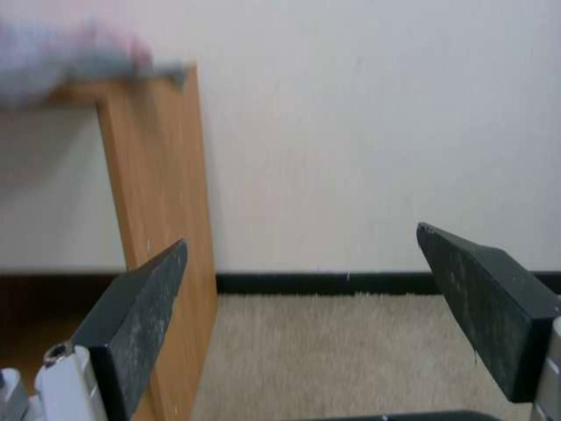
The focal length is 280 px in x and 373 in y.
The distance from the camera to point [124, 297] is 8.7 centimetres.
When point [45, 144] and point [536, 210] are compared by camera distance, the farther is point [536, 210].
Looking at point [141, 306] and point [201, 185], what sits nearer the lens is point [141, 306].
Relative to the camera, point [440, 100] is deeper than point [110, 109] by 36.0 centimetres.
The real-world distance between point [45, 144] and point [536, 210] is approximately 103.3 centimetres.
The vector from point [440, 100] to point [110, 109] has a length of 66.6 centimetres.
